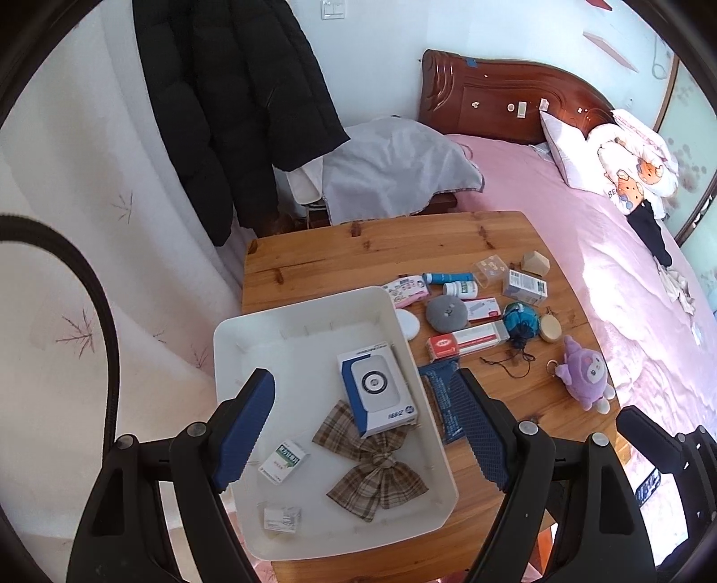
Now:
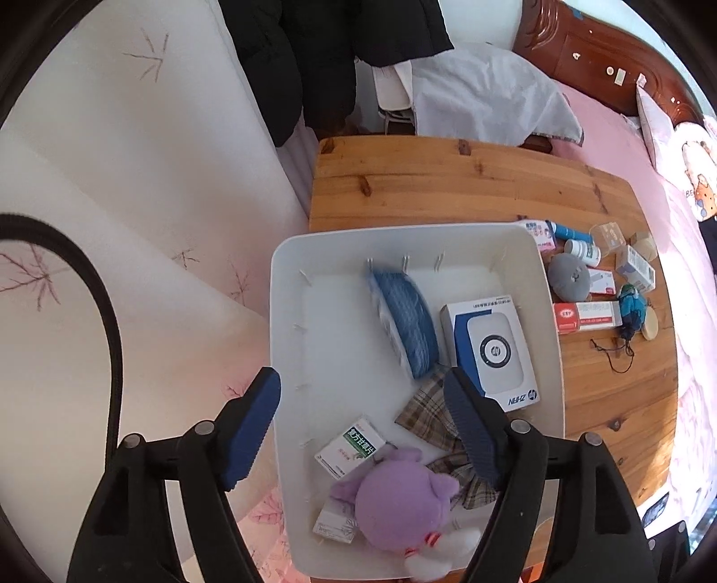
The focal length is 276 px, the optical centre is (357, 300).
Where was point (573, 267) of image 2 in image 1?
[446, 304]
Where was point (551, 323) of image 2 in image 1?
[415, 355]
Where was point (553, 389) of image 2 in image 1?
[432, 399]
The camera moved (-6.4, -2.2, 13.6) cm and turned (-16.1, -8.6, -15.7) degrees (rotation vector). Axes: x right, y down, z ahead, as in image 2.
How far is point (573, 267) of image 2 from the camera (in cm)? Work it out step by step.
Match in image 1: (446, 304)
Lens distortion: too large to triangulate
Depth ≈ 27.6 cm
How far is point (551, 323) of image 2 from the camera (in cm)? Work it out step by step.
Match in image 1: (415, 355)
Lens distortion: too large to triangulate
Depth ≈ 21.5 cm
